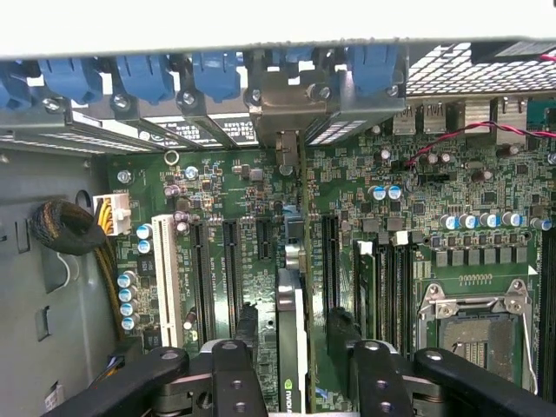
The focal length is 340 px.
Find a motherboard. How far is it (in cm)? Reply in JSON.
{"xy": [426, 247], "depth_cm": 21.9}
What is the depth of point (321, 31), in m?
0.062
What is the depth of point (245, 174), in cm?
21.2
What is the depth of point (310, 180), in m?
0.214
